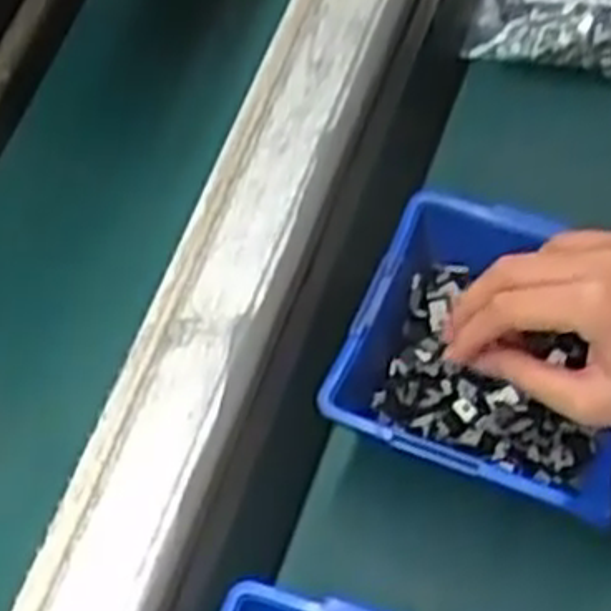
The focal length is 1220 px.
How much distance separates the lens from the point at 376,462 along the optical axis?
55.7cm

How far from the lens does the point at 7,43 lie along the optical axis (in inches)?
26.12

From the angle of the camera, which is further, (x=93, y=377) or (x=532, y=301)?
(x=93, y=377)

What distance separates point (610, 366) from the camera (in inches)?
19.44

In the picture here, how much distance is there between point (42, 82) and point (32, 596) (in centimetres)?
32.4

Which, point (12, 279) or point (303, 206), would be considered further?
point (12, 279)

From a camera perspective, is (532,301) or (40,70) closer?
(532,301)

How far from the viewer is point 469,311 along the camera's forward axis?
0.520 meters

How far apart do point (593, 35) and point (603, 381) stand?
0.741ft

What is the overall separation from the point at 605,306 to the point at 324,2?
186 mm

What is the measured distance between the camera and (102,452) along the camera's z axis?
0.463 metres

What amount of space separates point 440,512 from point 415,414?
0.047 meters

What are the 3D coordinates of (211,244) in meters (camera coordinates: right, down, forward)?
(-0.038, -0.024, 0.496)

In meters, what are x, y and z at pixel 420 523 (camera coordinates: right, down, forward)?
(0.053, 0.101, 0.558)

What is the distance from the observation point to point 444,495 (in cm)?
55.9

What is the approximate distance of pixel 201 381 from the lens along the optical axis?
46.9 cm

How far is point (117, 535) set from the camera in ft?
1.460

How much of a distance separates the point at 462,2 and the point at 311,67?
17.8cm

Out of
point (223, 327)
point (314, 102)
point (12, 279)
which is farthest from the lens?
point (12, 279)

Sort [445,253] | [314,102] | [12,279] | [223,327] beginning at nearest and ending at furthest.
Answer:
[223,327] → [314,102] → [445,253] → [12,279]

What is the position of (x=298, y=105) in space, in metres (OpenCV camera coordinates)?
(-0.003, -0.085, 0.525)

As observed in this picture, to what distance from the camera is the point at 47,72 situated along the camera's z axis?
2.210 ft

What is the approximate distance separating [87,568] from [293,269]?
146 millimetres
